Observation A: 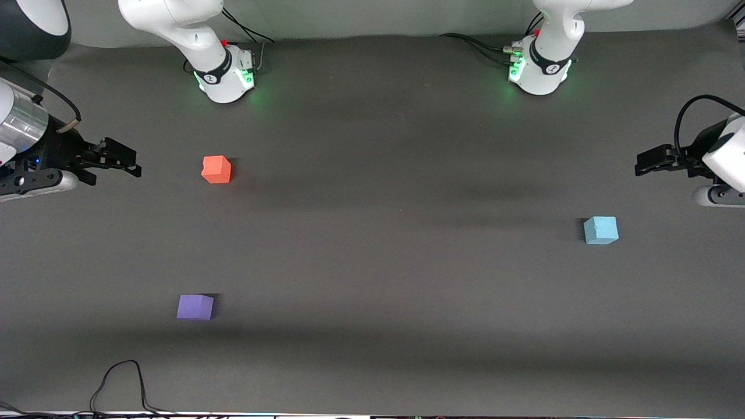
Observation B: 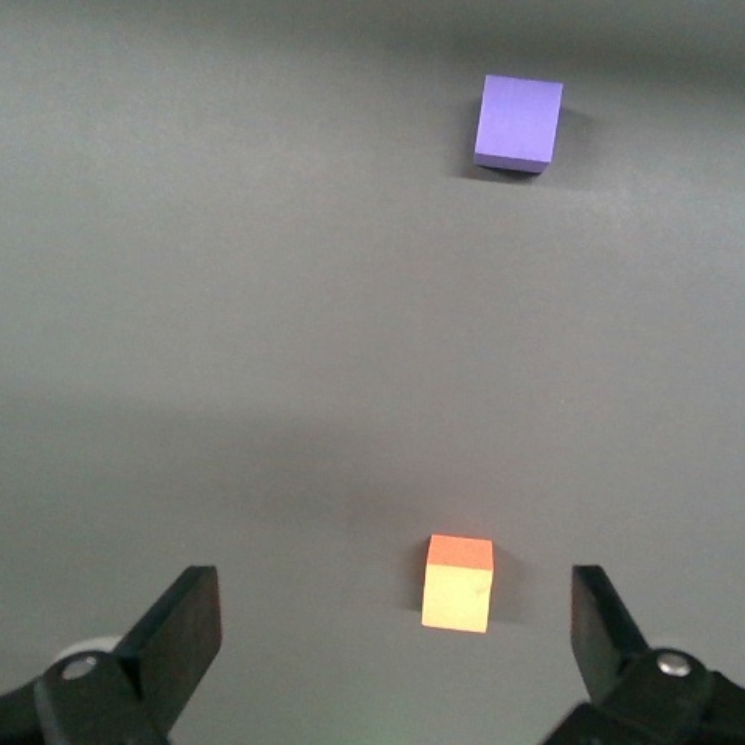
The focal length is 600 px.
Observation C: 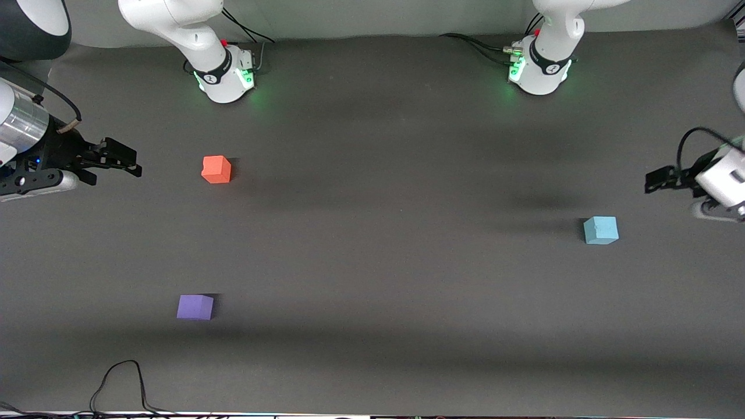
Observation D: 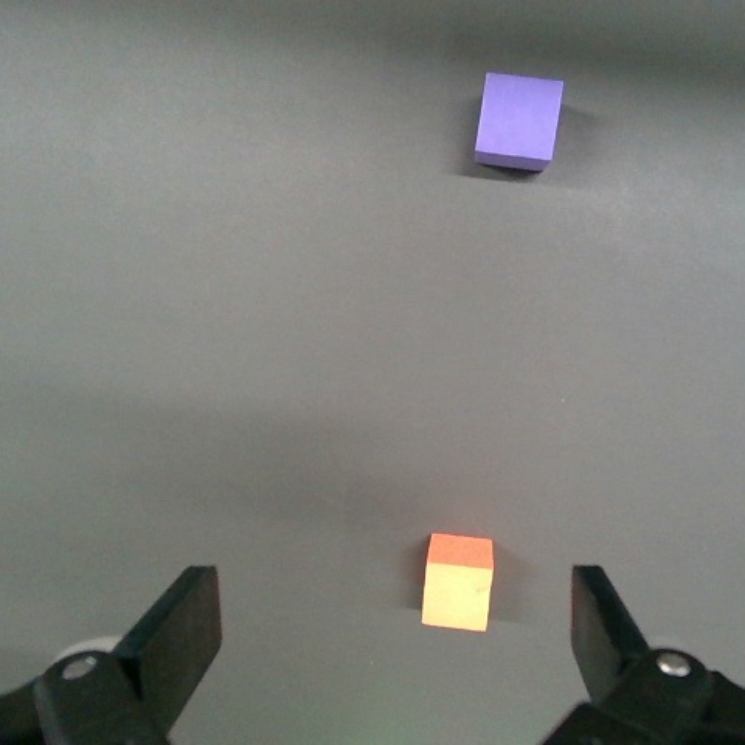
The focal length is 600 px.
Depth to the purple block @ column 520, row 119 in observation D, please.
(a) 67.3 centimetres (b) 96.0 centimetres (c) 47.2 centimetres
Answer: c
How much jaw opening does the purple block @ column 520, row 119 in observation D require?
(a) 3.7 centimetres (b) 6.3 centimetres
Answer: b
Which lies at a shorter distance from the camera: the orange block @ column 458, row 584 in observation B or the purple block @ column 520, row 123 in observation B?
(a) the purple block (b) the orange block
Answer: a
